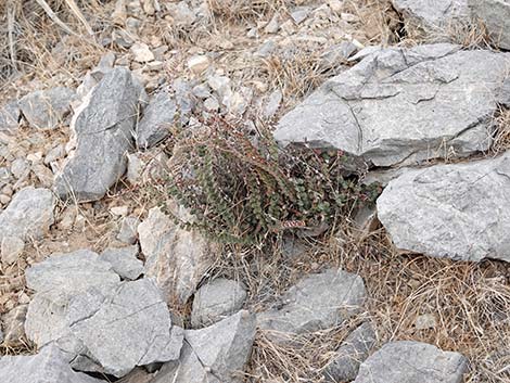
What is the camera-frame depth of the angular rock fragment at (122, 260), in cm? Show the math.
Edge pixels: (104, 260), (141, 260)
Real size across the line of sight ≈ 16.1 cm
Apparent size = 141 - 104 = 37 px
Focal length ≈ 810 px
Distance from the camera = focal length * real size / apparent size = 810 * 16.1 / 37 = 352.5 cm
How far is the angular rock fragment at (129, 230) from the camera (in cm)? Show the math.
Edge pixels: (133, 216), (125, 243)
Real size across the line of sight ≈ 12.8 cm
Apparent size = sqrt((133 - 125)^2 + (243 - 216)^2) = 28 px
Distance from the camera = focal length * real size / apparent size = 810 * 12.8 / 28 = 370.3 cm
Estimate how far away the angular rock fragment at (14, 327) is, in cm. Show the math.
Edge pixels: (18, 305), (14, 345)
Real size across the line of sight ≈ 16.7 cm
Apparent size = sqrt((18 - 14)^2 + (345 - 305)^2) = 40 px
Distance from the camera = focal length * real size / apparent size = 810 * 16.7 / 40 = 338.2 cm
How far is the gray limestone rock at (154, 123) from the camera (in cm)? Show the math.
Edge pixels: (168, 92), (144, 148)
Real size across the line of sight ≈ 28.9 cm
Apparent size = sqrt((168 - 144)^2 + (148 - 92)^2) = 61 px
Distance from the camera = focal length * real size / apparent size = 810 * 28.9 / 61 = 383.8 cm
